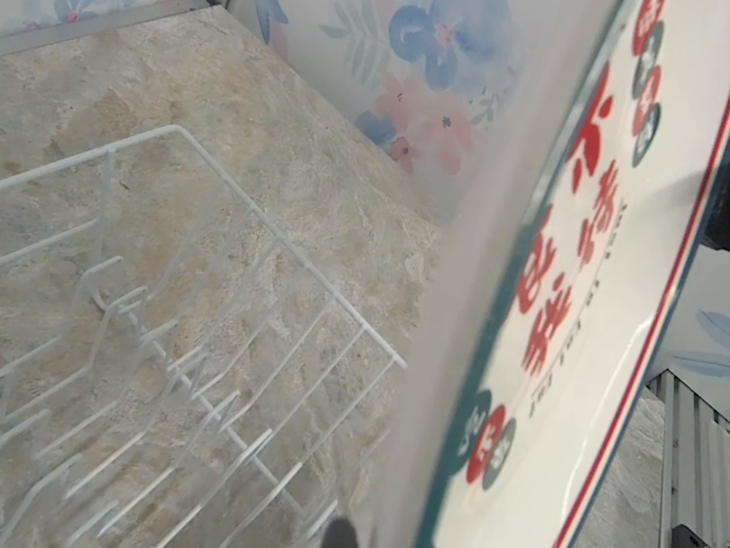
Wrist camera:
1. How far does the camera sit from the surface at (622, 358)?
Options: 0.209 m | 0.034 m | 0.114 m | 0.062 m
0.209 m
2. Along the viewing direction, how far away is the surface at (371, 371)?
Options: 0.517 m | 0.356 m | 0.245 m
0.517 m
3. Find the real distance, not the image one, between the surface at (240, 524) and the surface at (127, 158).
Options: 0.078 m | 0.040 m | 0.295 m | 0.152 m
0.295 m
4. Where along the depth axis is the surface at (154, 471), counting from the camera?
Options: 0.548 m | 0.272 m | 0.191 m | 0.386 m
0.386 m
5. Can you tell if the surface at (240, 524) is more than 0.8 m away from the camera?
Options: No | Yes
No
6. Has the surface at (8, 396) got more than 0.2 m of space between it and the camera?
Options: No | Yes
Yes
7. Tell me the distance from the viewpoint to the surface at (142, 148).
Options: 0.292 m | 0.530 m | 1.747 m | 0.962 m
0.530 m
